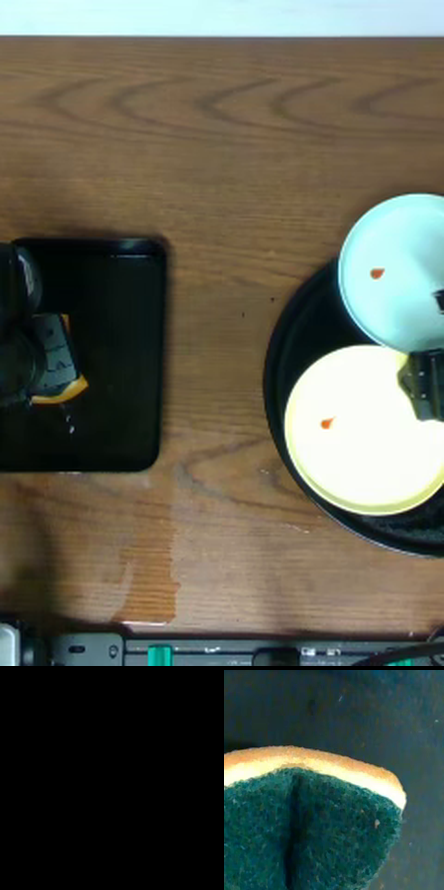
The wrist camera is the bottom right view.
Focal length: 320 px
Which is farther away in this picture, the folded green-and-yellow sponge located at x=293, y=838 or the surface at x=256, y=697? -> The surface at x=256, y=697.
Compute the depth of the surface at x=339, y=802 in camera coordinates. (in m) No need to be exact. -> 0.08 m.
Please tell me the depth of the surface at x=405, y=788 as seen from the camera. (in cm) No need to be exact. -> 17 cm.
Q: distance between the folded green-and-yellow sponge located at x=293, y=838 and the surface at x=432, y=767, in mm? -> 116 mm.
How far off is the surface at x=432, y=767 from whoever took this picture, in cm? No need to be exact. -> 18 cm.
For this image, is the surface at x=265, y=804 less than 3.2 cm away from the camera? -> No.
